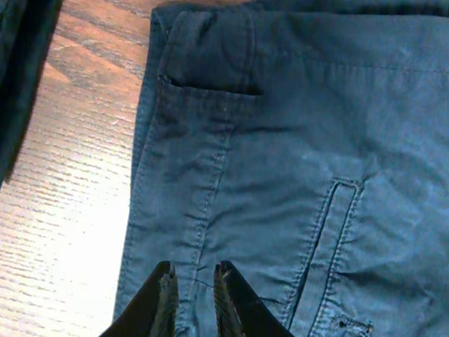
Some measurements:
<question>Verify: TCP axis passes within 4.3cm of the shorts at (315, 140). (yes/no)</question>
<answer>no</answer>
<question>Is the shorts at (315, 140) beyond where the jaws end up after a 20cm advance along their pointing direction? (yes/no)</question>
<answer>no</answer>
